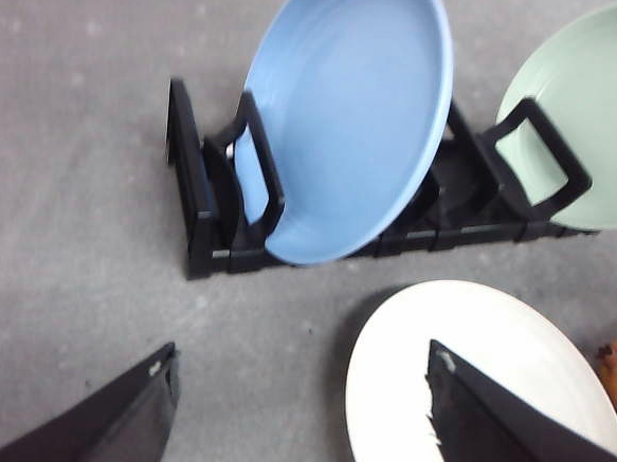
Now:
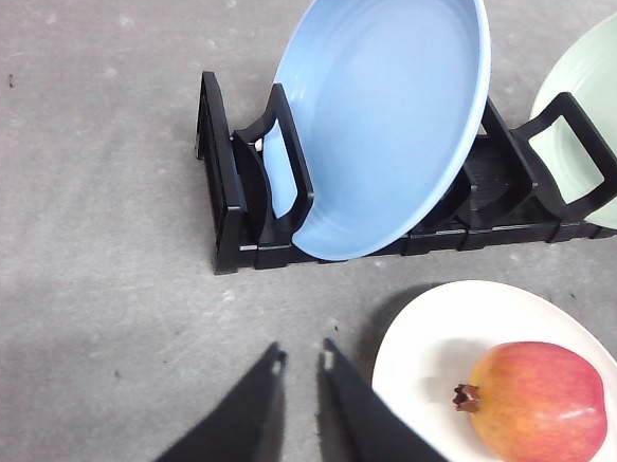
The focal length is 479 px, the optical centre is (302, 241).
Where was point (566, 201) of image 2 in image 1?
[532, 201]
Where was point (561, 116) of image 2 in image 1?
[526, 119]
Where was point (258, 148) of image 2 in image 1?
[229, 154]
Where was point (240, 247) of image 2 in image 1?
[213, 253]
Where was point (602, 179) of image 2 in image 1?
[566, 180]
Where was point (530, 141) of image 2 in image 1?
[497, 144]
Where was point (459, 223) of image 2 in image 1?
[430, 225]
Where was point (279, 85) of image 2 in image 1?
[249, 90]
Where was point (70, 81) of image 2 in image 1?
[36, 89]
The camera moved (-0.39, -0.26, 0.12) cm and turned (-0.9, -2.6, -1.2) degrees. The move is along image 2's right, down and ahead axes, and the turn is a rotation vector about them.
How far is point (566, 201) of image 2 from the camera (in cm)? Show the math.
In image 1: (532, 201)
Lens distortion: small
Corrected for the turn = (532, 201) rotated by (0.9, 2.6, 1.2) degrees = (561, 198)
Parallax in x = 561 - 566 = -5 px, too small to triangulate
Estimated depth ~ 43.5 cm
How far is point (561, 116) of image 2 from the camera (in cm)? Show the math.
In image 1: (526, 119)
Lens distortion: small
Corrected for the turn = (526, 119) rotated by (0.9, 2.6, 1.2) degrees = (557, 113)
Parallax in x = 557 - 561 = -4 px, too small to triangulate
Estimated depth ~ 44.4 cm
